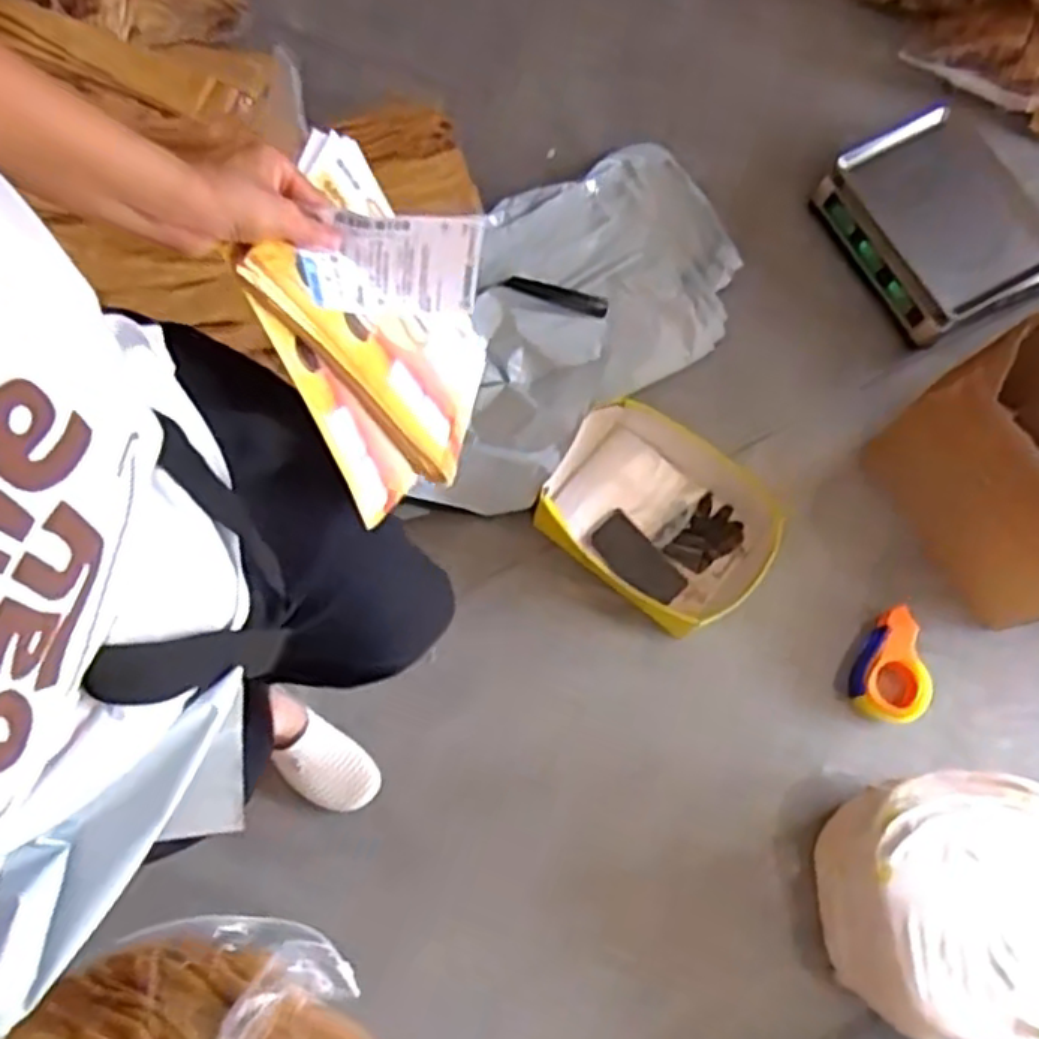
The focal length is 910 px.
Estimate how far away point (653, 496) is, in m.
1.320
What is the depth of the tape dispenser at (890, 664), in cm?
132.1
